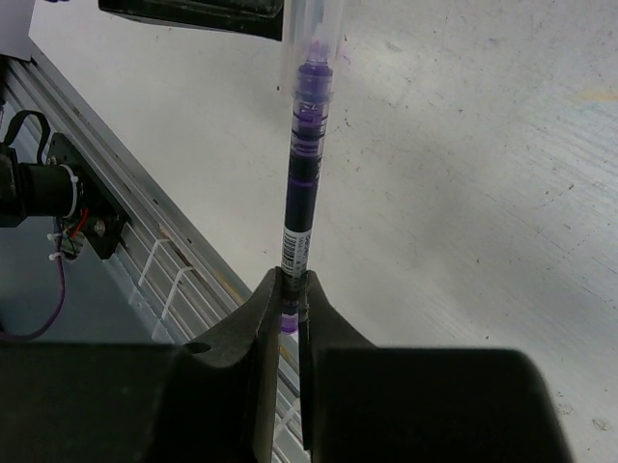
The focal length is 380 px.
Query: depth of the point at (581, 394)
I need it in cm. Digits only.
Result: 18.8
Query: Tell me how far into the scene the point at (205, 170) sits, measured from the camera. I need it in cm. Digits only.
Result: 34.3
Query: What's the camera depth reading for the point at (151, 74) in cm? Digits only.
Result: 38.4
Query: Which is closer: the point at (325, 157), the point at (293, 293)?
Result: point at (293, 293)
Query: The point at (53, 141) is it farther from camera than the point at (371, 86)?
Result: yes
